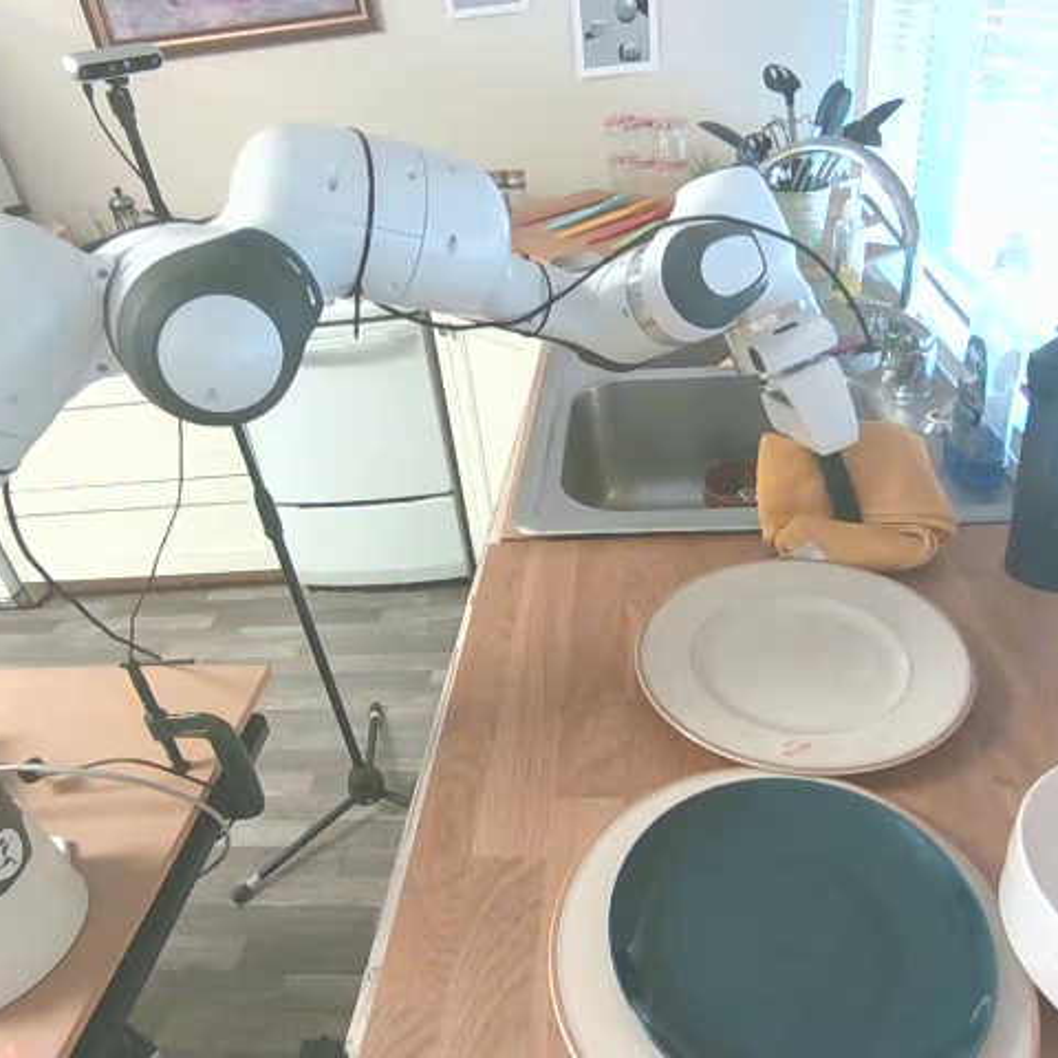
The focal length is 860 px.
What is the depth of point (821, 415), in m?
0.716
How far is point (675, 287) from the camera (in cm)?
68.7
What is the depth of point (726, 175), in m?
0.730
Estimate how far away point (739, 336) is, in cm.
77.3
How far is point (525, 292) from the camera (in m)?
0.735
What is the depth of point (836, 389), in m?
0.712
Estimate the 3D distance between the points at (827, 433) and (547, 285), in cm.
27.0
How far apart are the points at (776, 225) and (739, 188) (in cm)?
4.6
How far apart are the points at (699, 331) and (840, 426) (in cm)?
14.1
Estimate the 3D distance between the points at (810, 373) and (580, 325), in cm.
20.5
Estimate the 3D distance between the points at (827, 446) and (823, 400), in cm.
3.9
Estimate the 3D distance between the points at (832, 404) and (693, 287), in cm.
15.2
